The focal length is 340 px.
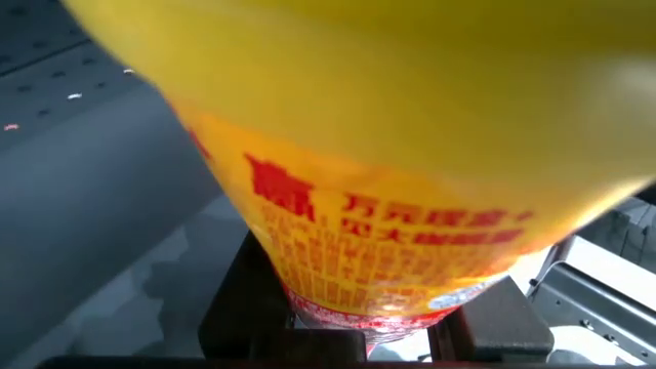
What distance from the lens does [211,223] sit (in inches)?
9.65

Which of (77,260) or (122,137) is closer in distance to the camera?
(77,260)

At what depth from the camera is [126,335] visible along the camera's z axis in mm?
199

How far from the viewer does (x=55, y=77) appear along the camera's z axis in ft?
0.771

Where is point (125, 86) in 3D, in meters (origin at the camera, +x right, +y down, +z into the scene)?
(-0.171, -0.087, 0.282)

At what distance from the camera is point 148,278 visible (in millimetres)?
219

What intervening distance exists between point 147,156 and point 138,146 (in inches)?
0.51

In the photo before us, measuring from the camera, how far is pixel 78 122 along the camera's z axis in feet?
0.859

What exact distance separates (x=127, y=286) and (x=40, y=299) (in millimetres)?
49

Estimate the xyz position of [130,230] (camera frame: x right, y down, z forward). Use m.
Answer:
(-0.140, 0.029, 0.237)

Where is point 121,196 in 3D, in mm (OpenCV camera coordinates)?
(-154, 5, 249)

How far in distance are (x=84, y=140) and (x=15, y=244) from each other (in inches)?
3.51

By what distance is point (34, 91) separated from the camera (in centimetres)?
22.9

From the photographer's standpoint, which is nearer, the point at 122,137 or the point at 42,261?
the point at 42,261

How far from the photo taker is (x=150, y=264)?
0.224 m

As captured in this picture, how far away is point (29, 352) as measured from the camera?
0.618 feet

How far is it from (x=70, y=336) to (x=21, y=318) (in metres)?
0.031

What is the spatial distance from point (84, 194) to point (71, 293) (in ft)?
0.240

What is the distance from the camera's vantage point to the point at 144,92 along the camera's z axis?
11.79 inches

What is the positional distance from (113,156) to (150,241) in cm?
8.3
